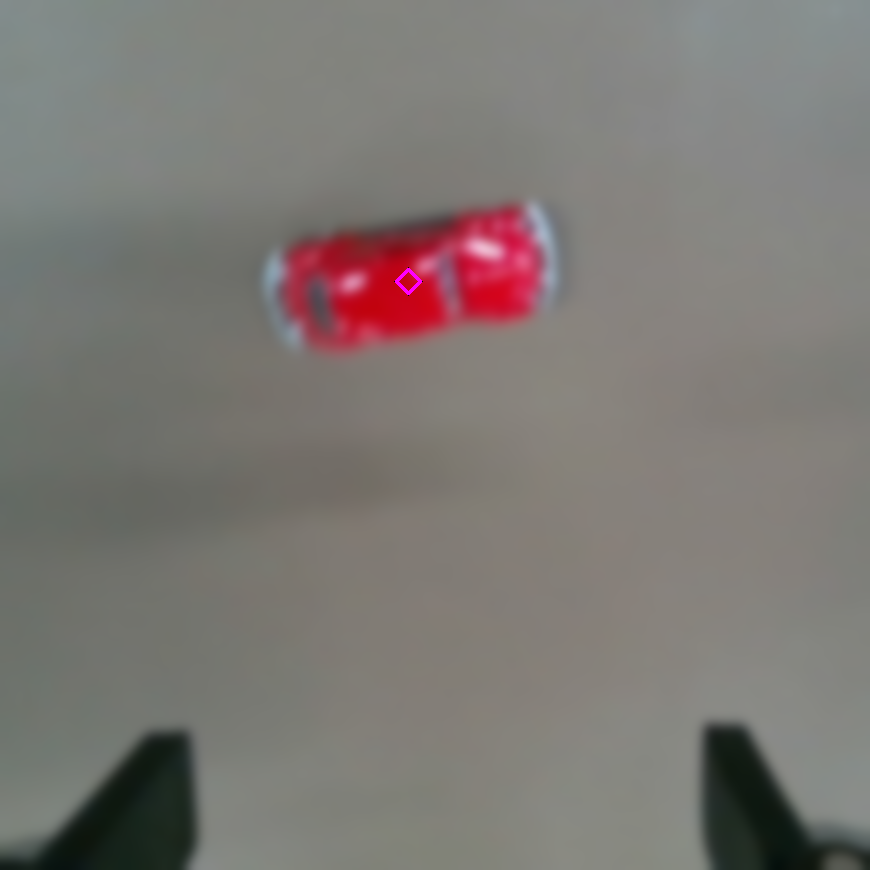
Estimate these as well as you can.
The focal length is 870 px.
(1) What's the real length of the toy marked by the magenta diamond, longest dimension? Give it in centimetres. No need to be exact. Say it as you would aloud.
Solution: Twelve centimetres
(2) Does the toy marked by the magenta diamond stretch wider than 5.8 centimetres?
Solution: No
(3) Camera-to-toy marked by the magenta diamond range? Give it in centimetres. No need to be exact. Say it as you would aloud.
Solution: Thirty-four centimetres
